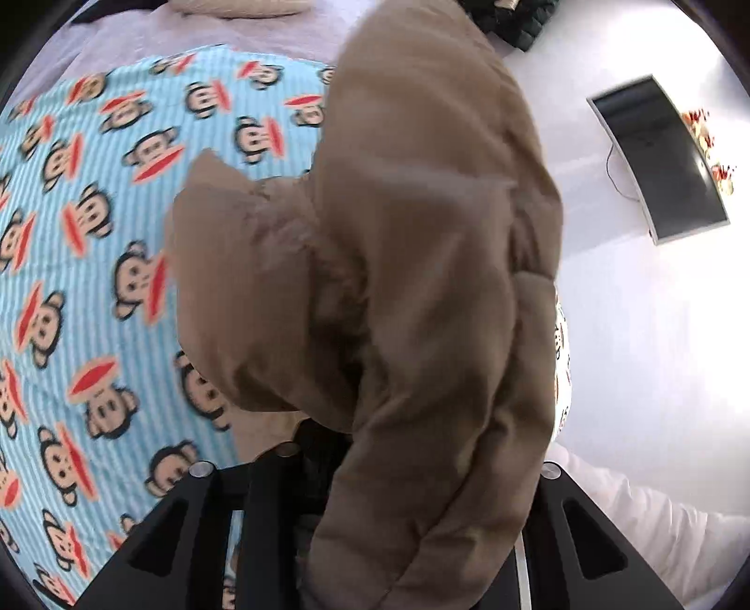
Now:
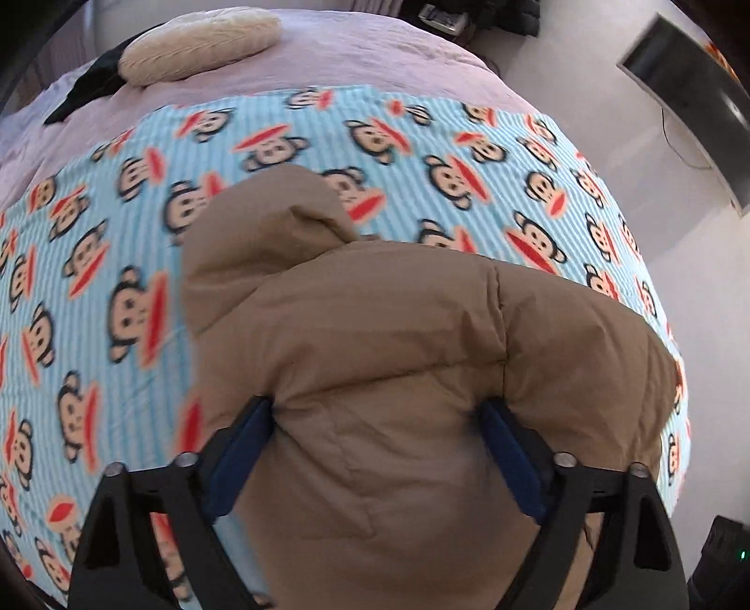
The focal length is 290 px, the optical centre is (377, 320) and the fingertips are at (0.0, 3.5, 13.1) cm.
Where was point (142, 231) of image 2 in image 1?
[217, 147]
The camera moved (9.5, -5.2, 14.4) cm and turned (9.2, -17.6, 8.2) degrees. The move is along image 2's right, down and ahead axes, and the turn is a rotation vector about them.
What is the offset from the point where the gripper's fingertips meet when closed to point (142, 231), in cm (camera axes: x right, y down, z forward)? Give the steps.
Match in image 1: (217, 147)
Lens distortion: too large to triangulate
Depth: about 19.5 cm
Right of the camera: about -22.1 cm
Down from the camera: about -8.3 cm
From the fingertips = (right, down, depth) - fingertips = (-22.1, -8.3, 19.5) - (0.0, 3.5, 13.1) = (-22.1, -11.8, 6.4) cm
Is that point where the fingertips would close? no
